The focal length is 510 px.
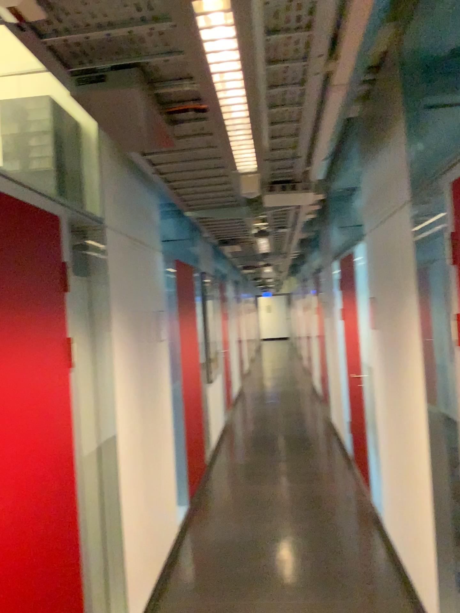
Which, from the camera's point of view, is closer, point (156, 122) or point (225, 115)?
point (225, 115)

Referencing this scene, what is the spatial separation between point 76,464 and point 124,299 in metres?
0.98

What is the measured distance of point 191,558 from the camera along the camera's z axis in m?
3.43

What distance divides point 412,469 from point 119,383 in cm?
157

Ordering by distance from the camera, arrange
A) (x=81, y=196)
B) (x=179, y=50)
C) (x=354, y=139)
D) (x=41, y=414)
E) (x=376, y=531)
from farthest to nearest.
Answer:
(x=376, y=531), (x=354, y=139), (x=81, y=196), (x=41, y=414), (x=179, y=50)

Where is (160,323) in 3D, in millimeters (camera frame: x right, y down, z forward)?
(-522, 179, 3895)

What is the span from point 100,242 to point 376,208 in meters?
1.48

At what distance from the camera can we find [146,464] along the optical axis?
3.17 meters

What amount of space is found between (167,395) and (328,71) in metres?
3.10

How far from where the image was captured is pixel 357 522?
3807mm

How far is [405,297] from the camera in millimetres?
2518

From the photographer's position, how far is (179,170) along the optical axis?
2.30 meters

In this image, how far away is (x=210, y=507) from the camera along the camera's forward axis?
4.27 meters

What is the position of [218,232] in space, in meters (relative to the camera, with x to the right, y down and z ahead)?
(-0.09, -0.56, 4.27)

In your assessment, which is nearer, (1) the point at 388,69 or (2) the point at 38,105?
(2) the point at 38,105

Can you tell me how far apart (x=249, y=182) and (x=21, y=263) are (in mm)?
1201

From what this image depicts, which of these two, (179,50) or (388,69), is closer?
(179,50)

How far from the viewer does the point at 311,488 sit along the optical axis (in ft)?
14.9

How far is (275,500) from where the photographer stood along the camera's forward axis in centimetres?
433

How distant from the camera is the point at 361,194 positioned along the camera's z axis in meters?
3.19

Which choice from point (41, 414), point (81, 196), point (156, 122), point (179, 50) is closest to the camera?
point (179, 50)

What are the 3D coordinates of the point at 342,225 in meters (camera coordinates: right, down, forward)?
(0.84, -0.55, 3.77)

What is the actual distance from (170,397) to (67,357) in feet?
7.17
